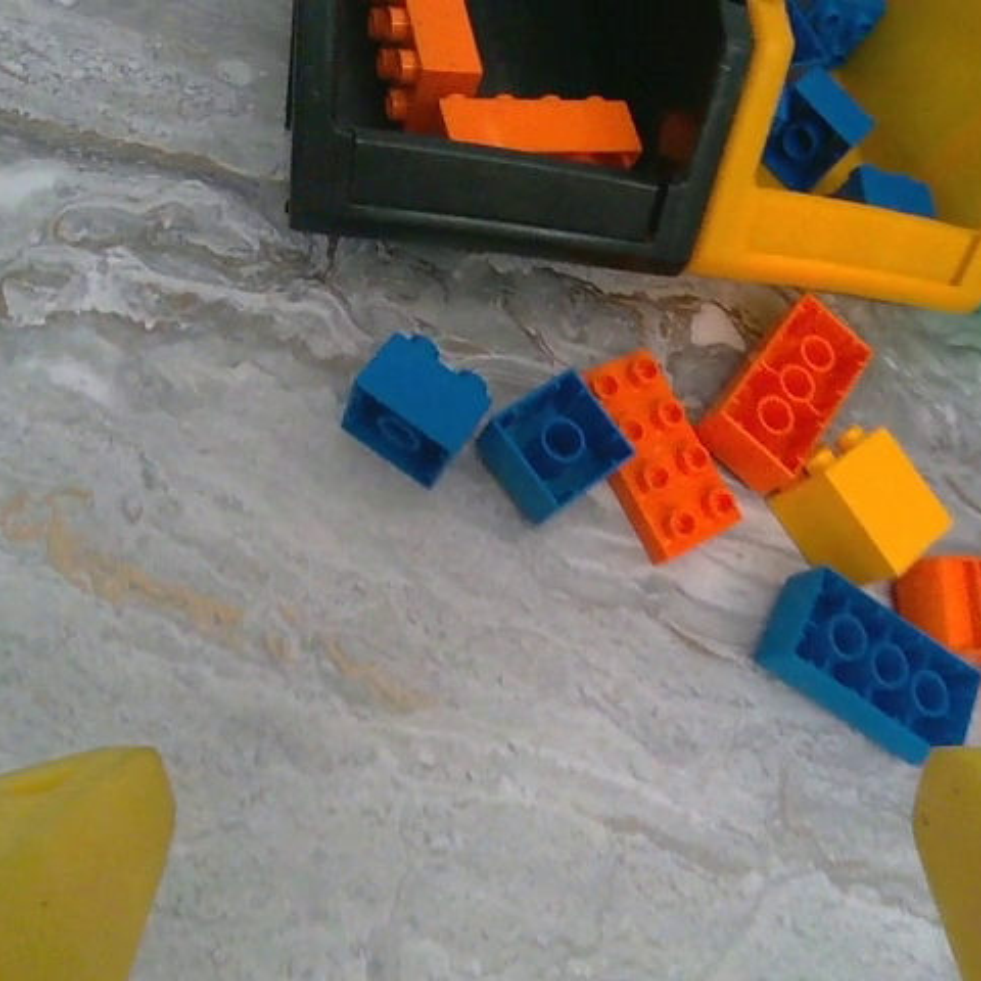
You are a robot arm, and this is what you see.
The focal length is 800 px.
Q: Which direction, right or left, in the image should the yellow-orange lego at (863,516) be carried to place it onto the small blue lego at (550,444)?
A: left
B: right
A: A
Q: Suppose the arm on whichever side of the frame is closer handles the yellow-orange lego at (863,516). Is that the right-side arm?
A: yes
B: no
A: A
